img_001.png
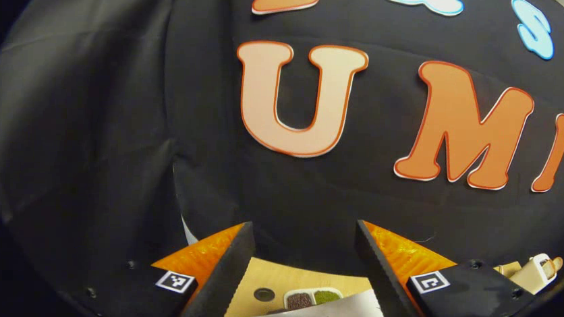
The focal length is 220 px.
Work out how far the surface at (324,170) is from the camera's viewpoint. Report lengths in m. Estimated at 0.553 m.
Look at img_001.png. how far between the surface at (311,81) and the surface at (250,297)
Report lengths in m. Somewhere around 0.695 m.
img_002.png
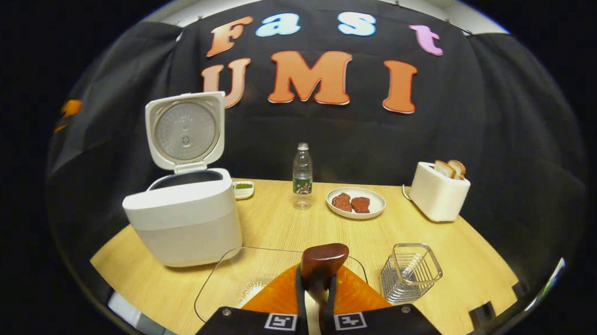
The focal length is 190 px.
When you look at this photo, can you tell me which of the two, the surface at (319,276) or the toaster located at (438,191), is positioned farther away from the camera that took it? The toaster located at (438,191) is more distant.
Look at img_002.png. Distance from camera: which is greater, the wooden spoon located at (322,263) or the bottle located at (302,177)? The bottle is farther.
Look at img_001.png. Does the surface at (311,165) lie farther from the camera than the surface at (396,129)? yes
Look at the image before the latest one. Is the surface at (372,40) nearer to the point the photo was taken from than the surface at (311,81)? yes
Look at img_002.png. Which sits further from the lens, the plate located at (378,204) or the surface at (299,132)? The surface at (299,132) lies farther out.
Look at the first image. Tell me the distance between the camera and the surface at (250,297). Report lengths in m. Depth: 0.508 m.
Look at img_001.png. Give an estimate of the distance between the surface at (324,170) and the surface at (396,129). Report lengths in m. approx 0.217 m
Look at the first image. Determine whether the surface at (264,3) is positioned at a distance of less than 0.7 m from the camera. yes
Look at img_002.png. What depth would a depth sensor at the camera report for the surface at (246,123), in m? 0.810 m.
